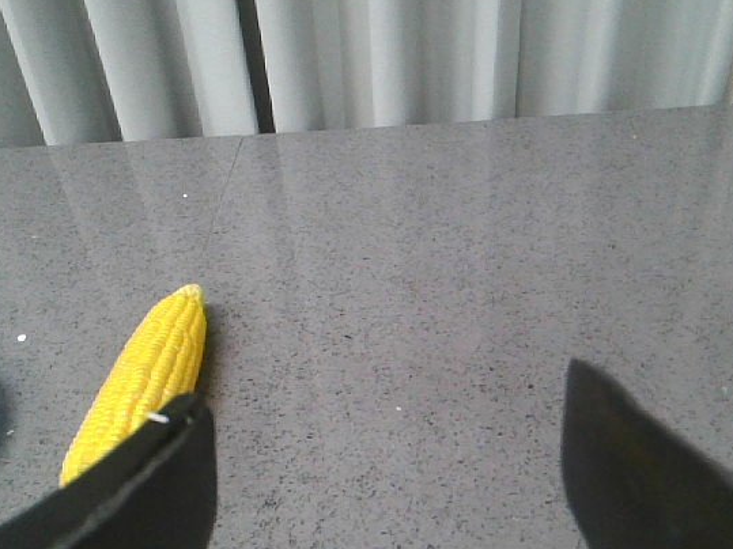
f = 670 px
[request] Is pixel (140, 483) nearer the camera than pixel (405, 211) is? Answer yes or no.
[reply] Yes.
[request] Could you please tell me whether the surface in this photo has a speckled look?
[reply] Yes, the surface is speckled.
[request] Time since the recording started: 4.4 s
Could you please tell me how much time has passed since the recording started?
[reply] 4.4 seconds have passed since the recording started.
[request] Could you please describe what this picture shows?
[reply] A yellow corn cob, or a model of one, lies on a speckled grey surface, with blurry dark gripper fingers in the foreground and pale vertical folds or panels behind.
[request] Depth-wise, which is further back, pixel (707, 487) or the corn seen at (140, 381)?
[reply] I'd go with the corn seen at (140, 381).
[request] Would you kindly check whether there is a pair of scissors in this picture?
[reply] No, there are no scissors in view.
